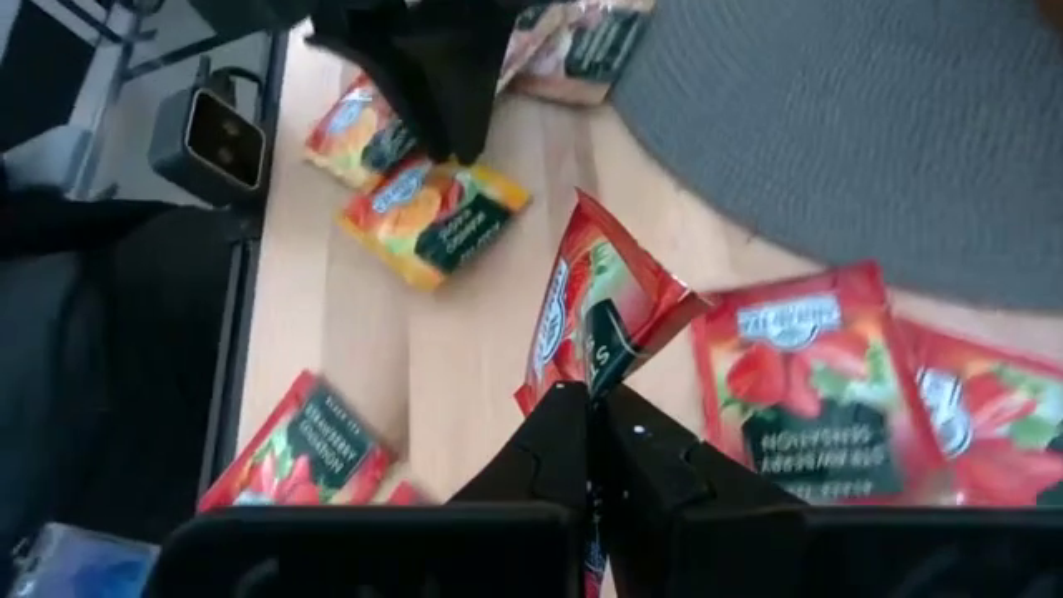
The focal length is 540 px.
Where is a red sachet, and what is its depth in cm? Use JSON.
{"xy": [818, 421], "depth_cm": 17.7}
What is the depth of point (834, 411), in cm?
17.6
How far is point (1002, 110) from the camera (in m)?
0.20
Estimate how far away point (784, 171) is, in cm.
21.3
